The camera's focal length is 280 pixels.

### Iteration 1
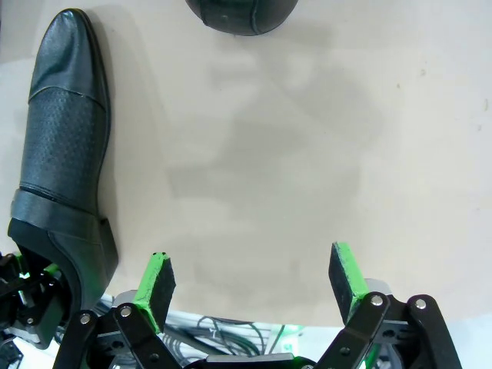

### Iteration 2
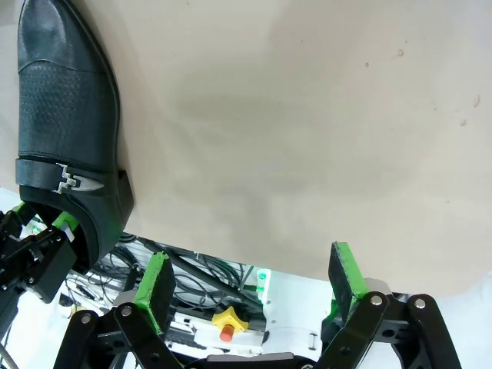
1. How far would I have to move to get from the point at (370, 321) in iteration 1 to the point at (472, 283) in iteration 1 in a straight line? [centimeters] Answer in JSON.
{"answer_cm": 32.8}
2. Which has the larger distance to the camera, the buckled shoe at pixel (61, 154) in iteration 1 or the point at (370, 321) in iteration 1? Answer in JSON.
{"answer": "buckled shoe at pixel (61, 154) in iteration 1"}
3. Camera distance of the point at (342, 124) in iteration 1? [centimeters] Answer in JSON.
{"answer_cm": 20.0}
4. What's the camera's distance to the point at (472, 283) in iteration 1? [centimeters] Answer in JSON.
{"answer_cm": 26.5}
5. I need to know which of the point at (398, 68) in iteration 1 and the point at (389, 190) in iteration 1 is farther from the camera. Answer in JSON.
{"answer": "point at (389, 190) in iteration 1"}
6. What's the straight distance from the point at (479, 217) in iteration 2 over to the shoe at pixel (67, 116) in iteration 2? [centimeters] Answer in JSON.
{"answer_cm": 41.2}
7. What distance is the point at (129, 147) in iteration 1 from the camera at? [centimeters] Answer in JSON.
{"answer_cm": 22.1}
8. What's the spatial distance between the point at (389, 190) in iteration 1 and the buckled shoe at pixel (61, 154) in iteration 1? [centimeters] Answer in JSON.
{"answer_cm": 26.2}
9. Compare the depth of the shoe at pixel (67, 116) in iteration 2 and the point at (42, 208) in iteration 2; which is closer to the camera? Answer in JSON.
{"answer": "shoe at pixel (67, 116) in iteration 2"}
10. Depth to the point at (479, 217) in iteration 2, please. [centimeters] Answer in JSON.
{"answer_cm": 23.0}
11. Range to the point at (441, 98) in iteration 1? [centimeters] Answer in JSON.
{"answer_cm": 18.0}
